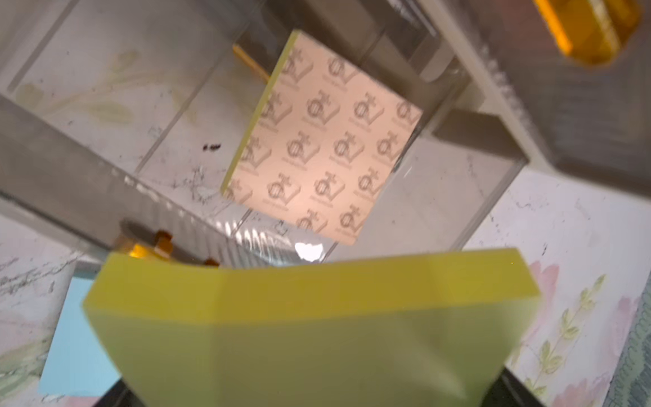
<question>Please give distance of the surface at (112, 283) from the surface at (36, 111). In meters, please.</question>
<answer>approx. 0.203 m</answer>
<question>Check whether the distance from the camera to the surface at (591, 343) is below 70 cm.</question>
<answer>yes</answer>
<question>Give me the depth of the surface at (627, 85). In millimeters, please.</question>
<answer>approx. 99 mm</answer>
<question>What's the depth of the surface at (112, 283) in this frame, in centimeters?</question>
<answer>approx. 6.8 cm</answer>
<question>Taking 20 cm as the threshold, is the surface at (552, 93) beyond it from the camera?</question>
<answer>no</answer>
